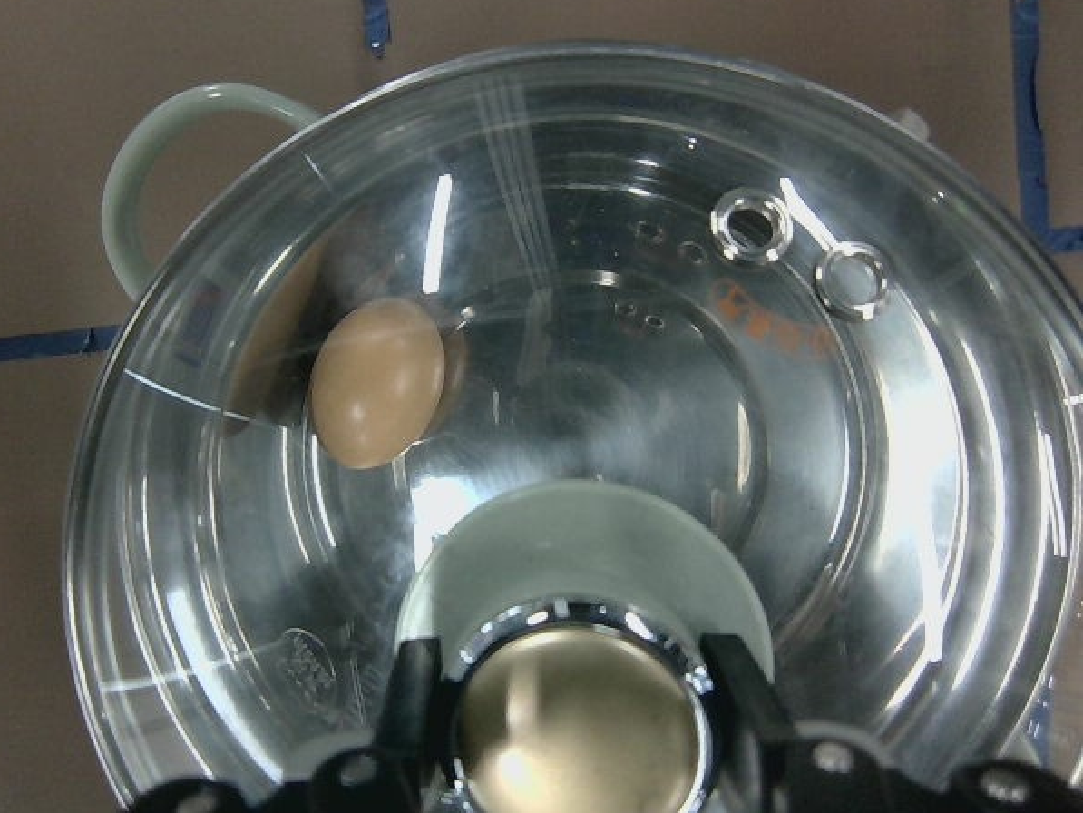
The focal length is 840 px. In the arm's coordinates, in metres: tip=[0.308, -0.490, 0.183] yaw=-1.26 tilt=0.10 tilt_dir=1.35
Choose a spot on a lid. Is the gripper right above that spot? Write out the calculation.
Lid: pixel (730, 374)
Going straight down, the gripper lands at: (568, 683)
Offset right in the picture ≈ 0.053 m
Offset up in the picture ≈ 0.050 m
Picture right, in the arm's axes = (cos(yaw), sin(yaw)) = (cos(-1.26), sin(-1.26)) = (0.306, -0.952)
Picture up, in the arm's axes = (-sin(yaw), cos(yaw)) = (0.952, 0.306)
Move = offset right × picture right + offset up × picture up = 0.053 × (0.306, -0.952) + 0.050 × (0.952, 0.306) = (0.064, -0.035) m
New position = tip + move = (0.308, -0.490) + (0.064, -0.035) = (0.372, -0.525) m
Length of the move = √(0.064² + (-0.035)²) = 0.073 m
Lined up (within 0.02 m)? 0.073 ≥ 0.02, so no
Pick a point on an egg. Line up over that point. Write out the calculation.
Egg: pixel (380, 369)
Going straight down, the gripper lands at: (568, 683)
Offset right in the picture ≈ -0.061 m
Offset up in the picture ≈ 0.055 m
Picture right, in the arm's axes = (cos(yaw), sin(yaw)) = (cos(-1.26), sin(-1.26)) = (0.306, -0.952)
Picture up, in the arm's axes = (-sin(yaw), cos(yaw)) = (0.952, 0.306)
Move = offset right × picture right + offset up × picture up = -0.061 × (0.306, -0.952) + 0.055 × (0.952, 0.306) = (0.034, 0.075) m
New position = tip + move = (0.308, -0.490) + (0.034, 0.075) = (0.342, -0.415) m
Length of the move = √(0.034² + 0.075²) = 0.082 m
Already lined up (within 0.02 m)? 0.082 ≥ 0.02, so no
